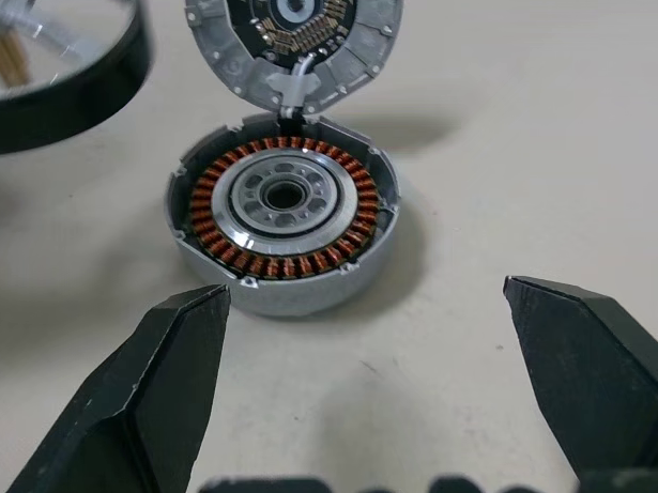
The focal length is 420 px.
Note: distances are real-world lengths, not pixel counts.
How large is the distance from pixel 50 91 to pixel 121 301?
0.089 m

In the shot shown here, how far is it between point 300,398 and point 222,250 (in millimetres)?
61

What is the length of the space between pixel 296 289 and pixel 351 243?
0.032 m

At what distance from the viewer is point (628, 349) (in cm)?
6.6

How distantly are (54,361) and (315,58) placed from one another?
6.33 inches

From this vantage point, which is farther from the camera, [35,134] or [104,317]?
[104,317]

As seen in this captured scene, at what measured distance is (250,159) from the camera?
0.181 m

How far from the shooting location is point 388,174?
0.581 ft

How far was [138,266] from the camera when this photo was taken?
0.174 metres

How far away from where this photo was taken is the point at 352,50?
0.183 metres

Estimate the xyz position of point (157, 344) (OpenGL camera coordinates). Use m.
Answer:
(-0.027, -0.016, -0.066)

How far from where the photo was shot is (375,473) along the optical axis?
0.439 feet

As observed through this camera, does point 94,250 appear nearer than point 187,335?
No

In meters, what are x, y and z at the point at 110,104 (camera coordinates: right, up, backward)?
(-0.059, 0.039, -0.112)

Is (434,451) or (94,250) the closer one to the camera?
(434,451)

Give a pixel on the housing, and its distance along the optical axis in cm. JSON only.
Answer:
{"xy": [284, 214], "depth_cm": 16.4}

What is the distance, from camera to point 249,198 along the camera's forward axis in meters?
0.168

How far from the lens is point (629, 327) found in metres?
0.071
